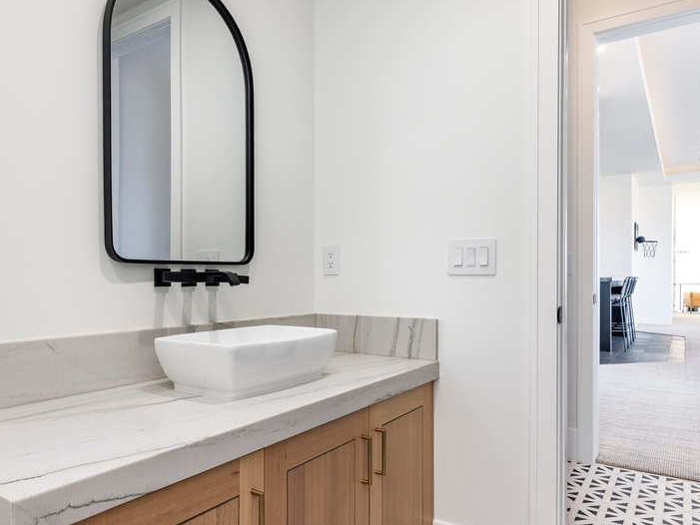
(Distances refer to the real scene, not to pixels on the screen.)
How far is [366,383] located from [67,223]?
2.76 ft

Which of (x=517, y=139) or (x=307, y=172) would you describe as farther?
(x=307, y=172)

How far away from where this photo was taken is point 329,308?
6.54 feet

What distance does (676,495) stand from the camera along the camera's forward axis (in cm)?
237

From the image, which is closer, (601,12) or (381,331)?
(381,331)

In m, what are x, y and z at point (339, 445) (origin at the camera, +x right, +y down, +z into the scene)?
(-0.03, 0.45, 1.29)

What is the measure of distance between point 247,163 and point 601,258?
846cm

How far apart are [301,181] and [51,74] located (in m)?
0.93

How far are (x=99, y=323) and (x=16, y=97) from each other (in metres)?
0.55

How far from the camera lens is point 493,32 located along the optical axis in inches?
66.2

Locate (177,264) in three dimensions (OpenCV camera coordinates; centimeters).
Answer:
(-50, 1, 151)

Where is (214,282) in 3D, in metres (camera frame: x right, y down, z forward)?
(-0.39, 0.06, 1.51)

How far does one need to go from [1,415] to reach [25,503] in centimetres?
47

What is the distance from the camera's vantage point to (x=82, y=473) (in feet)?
2.43

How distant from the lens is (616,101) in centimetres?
517

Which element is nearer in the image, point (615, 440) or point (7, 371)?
point (7, 371)

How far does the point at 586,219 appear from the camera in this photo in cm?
285

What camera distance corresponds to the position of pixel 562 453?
5.17 feet

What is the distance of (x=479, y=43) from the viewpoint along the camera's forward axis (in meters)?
1.70

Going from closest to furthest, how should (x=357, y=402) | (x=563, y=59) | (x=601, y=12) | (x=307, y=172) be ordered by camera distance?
(x=357, y=402), (x=563, y=59), (x=307, y=172), (x=601, y=12)

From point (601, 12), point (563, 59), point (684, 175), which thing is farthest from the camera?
point (684, 175)

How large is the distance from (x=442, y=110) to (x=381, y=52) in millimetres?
330

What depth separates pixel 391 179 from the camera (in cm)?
184
